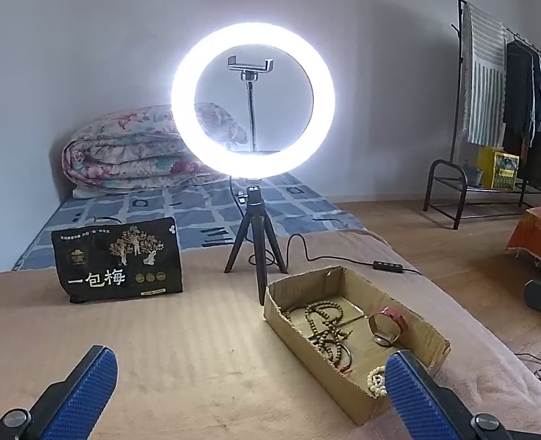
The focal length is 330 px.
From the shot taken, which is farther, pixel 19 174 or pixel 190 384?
pixel 19 174

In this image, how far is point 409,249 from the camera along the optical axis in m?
1.557

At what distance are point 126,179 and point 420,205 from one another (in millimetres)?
1928

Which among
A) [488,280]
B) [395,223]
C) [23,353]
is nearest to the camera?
[23,353]

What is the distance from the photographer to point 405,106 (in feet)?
6.663

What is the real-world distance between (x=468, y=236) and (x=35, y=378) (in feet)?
6.876

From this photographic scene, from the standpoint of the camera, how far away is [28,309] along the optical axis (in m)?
0.488

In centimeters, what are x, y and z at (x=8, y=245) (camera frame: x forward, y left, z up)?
(66.0, 69.1, -4.6)

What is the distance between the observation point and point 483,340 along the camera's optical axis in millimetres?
467

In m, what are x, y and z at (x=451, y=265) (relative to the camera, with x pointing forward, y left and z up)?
(1.409, -0.889, -0.197)

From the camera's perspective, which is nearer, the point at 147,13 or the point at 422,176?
the point at 147,13

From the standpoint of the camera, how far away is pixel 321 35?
5.567 ft

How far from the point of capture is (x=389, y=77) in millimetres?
1919

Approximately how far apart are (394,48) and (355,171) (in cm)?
90.5

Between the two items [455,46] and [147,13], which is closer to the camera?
[147,13]

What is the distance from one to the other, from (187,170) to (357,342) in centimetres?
102.2

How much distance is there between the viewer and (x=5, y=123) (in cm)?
65.4

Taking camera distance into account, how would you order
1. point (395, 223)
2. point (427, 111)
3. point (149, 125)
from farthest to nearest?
1. point (427, 111)
2. point (395, 223)
3. point (149, 125)

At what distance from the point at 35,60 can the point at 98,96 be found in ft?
1.974

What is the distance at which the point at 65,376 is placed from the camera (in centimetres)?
36.2

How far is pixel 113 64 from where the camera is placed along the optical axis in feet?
4.575

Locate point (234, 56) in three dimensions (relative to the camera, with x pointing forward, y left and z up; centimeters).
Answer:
(48.0, 5.3, 26.6)

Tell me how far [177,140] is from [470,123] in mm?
1758
